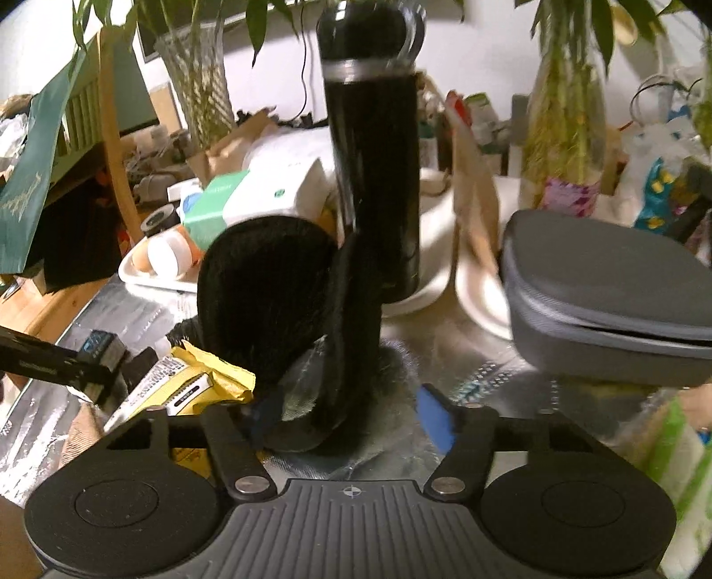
Prompt: distance the spot at (322, 275) and the spot at (135, 140)
Report lengths in centimetres. Digits only.
Response: 123.2

Prompt: Is the grey zip case at (610, 294) out past 10 cm from the camera? Return a boolean.
Response: True

Prompt: distance camera the tall black bottle at (374, 178)
Report lengths in centimetres. Digits only.
Response: 22.2

Prompt: What's the z-distance of the spot at (410, 337) from the camera in centimetres? Digits only.
Response: 26.9

Prompt: Between the spot at (322, 275) and the spot at (228, 493), which is further from where the shot was taken?
Response: spot at (322, 275)

Prompt: Along the viewing direction, how far away is the spot at (214, 279) in centimetres? Digits only.
Response: 21.6

